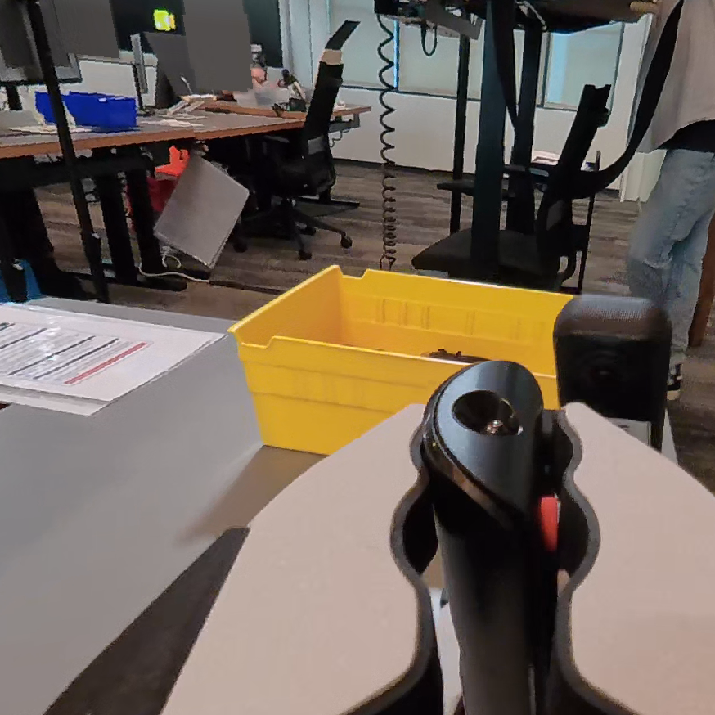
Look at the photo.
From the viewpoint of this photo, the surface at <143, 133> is 291.9 centimeters away.
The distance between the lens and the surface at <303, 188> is 413.1 centimeters.
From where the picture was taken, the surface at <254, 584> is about 8.6 centimeters away.
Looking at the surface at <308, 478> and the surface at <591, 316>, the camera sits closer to the surface at <308, 478>.
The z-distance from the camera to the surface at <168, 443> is 58.0 centimeters.
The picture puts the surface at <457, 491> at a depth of 10.4 centimeters.
